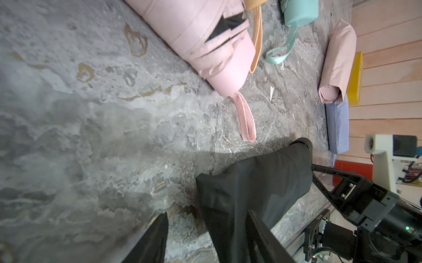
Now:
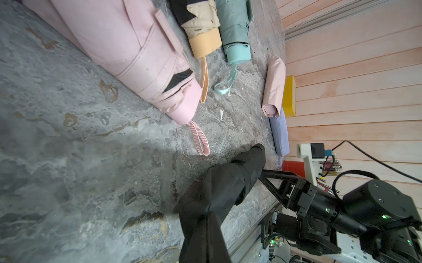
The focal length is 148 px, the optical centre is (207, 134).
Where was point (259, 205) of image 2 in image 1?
[305, 210]
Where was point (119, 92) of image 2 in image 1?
[149, 44]
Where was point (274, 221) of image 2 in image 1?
[321, 231]
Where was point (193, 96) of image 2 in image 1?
[246, 52]
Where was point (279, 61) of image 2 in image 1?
[349, 29]
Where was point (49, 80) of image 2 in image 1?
[56, 13]
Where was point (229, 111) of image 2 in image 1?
[280, 89]
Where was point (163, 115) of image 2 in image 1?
[203, 83]
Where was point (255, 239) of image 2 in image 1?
[297, 249]
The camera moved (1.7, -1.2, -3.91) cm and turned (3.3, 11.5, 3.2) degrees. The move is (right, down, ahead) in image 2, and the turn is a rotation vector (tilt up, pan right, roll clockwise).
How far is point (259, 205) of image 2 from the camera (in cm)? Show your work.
Match in image 1: (305, 210)
Lens distortion: small, but non-square pixels can throw off triangulation
Depth ≈ 37.9 cm
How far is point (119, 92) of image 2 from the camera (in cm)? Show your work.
Match in image 1: (149, 44)
Lens distortion: small, but non-square pixels can throw off triangulation
Depth ≈ 12.7 cm
